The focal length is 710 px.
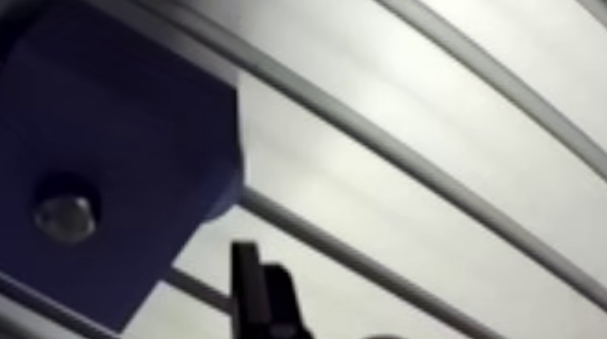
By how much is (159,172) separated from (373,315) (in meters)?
0.154

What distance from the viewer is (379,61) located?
0.881 feet

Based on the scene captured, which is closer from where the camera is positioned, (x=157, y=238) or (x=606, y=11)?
(x=157, y=238)

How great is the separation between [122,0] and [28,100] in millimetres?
73

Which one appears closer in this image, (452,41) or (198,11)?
(198,11)

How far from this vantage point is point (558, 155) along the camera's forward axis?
29.4 cm

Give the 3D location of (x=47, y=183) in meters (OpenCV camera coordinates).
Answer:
(-0.076, 0.004, 0.201)

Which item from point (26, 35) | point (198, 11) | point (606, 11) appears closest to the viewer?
point (26, 35)

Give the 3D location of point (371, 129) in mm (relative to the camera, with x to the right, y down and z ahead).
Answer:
(28, -16, 289)

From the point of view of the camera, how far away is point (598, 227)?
1.024 feet

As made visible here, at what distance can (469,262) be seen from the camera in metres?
0.313

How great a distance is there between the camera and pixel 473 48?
27.8 centimetres

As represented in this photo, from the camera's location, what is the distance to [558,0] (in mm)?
263

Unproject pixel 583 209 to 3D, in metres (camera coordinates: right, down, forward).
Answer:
(0.130, 0.017, 0.307)

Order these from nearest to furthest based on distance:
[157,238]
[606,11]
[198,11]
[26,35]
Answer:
[26,35]
[157,238]
[198,11]
[606,11]

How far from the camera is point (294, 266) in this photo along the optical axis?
0.306 m

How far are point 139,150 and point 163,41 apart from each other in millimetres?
71

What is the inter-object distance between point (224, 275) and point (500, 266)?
0.126 metres

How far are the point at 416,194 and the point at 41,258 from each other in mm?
155

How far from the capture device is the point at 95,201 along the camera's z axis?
0.663ft

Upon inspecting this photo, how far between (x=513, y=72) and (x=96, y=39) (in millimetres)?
161

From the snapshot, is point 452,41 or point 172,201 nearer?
point 172,201

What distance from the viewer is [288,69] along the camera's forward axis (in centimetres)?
27.5
